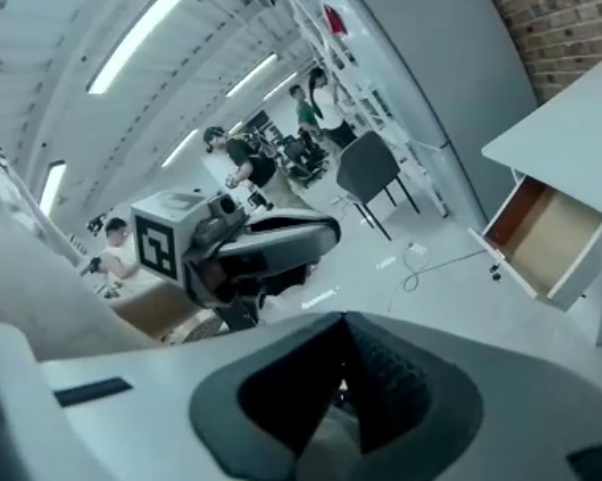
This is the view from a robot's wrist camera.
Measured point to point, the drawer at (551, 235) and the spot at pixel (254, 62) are 4.68m apart.
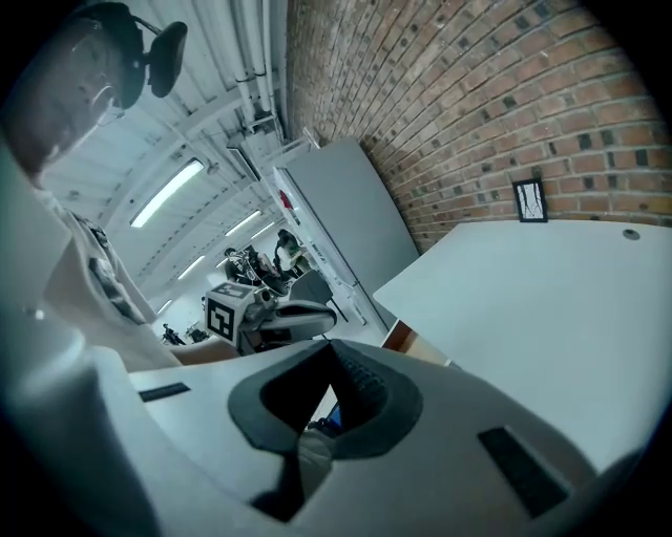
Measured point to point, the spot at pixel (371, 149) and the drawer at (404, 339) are 1.14m apart.
